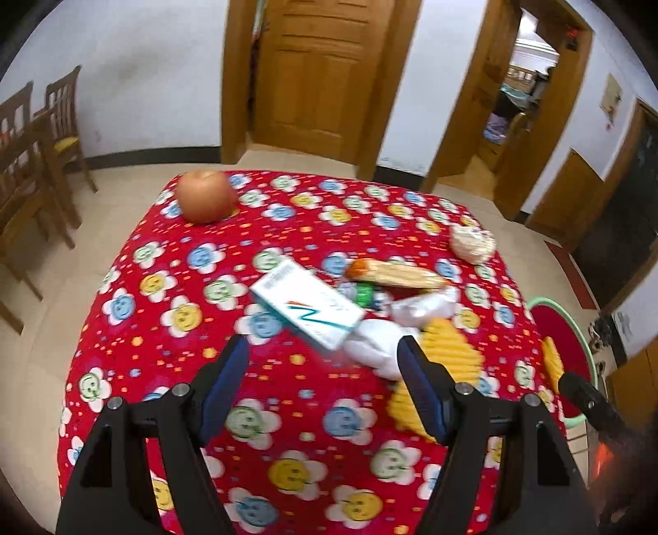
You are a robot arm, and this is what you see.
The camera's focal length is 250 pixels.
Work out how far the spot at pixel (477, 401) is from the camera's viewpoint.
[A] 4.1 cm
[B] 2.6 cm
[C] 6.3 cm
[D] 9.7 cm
[C] 6.3 cm
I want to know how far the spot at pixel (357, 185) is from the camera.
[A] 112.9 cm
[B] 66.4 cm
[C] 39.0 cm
[C] 39.0 cm
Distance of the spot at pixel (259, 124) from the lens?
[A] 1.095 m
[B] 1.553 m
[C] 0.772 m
[B] 1.553 m
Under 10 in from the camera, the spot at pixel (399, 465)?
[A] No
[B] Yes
[B] Yes
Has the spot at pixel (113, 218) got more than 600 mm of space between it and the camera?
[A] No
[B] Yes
[B] Yes
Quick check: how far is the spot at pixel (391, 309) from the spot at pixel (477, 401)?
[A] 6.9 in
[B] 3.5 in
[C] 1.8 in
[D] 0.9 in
[A] 6.9 in
